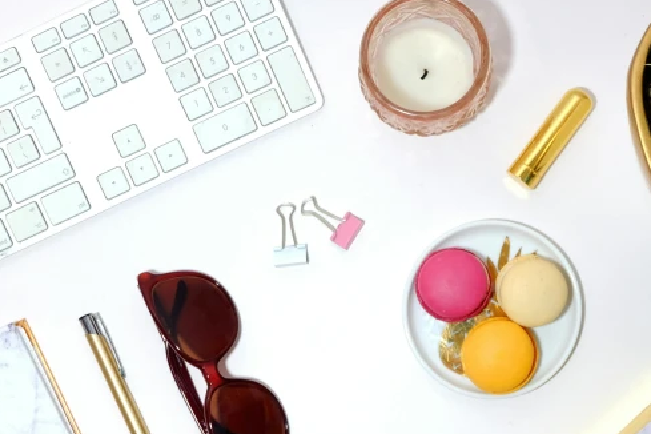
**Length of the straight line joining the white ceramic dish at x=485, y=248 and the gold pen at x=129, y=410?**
23.3 cm.

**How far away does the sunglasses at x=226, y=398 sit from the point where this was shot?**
58.3 cm.

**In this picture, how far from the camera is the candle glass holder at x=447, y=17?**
55.6 cm.

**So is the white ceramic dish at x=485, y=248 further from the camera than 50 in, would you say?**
No.

